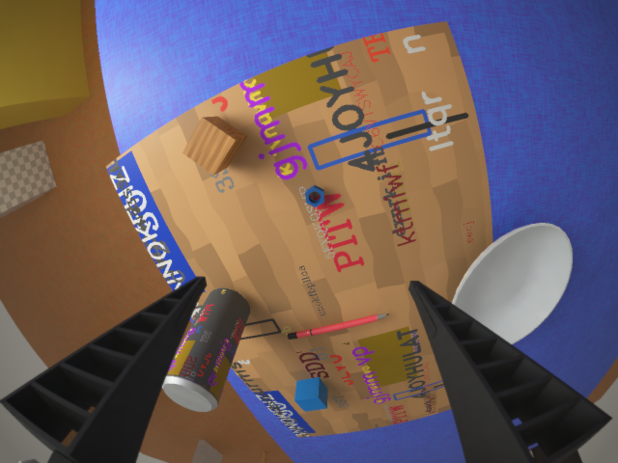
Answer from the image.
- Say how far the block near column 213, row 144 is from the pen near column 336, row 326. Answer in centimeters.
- The Euclidean distance from the block near column 213, row 144 to the pen near column 336, row 326 measures 23.1 cm.
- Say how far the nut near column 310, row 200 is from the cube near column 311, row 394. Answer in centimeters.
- The Euclidean distance from the nut near column 310, row 200 to the cube near column 311, row 394 measures 26.9 cm.
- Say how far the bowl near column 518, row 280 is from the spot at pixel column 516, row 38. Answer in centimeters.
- The Euclidean distance from the bowl near column 518, row 280 to the spot at pixel column 516, row 38 measures 27.5 cm.
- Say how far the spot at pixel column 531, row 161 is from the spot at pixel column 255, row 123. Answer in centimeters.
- The Euclidean distance from the spot at pixel column 531, row 161 to the spot at pixel column 255, row 123 measures 27.9 cm.
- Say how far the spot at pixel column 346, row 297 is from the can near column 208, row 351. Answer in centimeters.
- The Euclidean distance from the spot at pixel column 346, row 297 to the can near column 208, row 351 measures 15.4 cm.
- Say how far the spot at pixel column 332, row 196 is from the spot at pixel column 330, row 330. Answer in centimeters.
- The Euclidean distance from the spot at pixel column 332, row 196 to the spot at pixel column 330, row 330 measures 15.7 cm.
